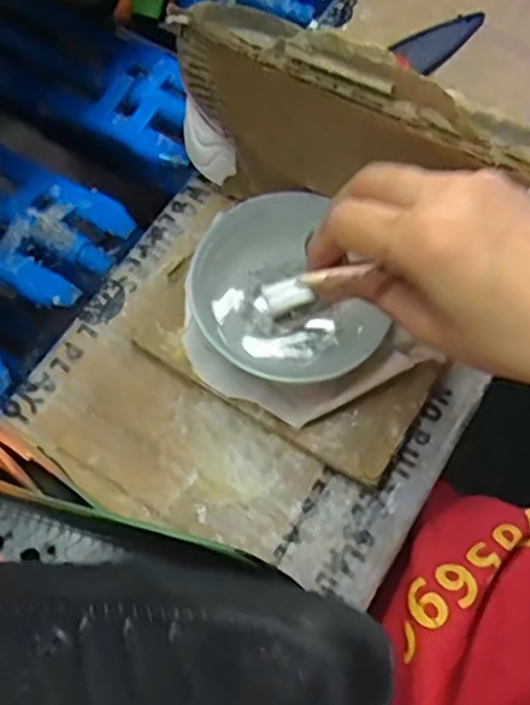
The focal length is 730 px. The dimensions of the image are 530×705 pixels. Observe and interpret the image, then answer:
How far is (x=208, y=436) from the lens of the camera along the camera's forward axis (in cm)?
42.4

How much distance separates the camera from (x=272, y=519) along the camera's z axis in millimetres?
406

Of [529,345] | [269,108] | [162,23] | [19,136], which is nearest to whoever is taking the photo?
[529,345]

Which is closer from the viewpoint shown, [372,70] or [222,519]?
[372,70]

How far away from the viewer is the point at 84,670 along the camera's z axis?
7.80 inches

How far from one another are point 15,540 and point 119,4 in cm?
40.9

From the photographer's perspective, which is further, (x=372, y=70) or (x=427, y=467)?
(x=427, y=467)

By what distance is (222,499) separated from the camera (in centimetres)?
40.9

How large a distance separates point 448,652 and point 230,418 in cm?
17.4

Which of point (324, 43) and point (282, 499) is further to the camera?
point (282, 499)

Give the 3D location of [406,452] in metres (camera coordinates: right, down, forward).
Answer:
(0.083, 0.059, 0.427)

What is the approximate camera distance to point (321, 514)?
41.2cm

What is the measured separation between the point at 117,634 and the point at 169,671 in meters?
0.019

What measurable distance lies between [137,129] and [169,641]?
431mm

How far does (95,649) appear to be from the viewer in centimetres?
20.8

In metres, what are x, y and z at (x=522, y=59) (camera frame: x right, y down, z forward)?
(0.191, -0.218, 0.536)

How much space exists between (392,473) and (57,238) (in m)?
0.284

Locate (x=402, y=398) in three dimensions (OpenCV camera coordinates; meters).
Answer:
(0.080, 0.027, 0.418)

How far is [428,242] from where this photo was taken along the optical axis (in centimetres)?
25.6

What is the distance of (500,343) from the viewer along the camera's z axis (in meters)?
0.261

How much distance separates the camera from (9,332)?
0.712 metres

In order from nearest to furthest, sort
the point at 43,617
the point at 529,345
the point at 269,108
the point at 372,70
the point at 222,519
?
the point at 43,617 < the point at 529,345 < the point at 372,70 < the point at 269,108 < the point at 222,519

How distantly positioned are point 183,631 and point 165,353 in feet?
0.733
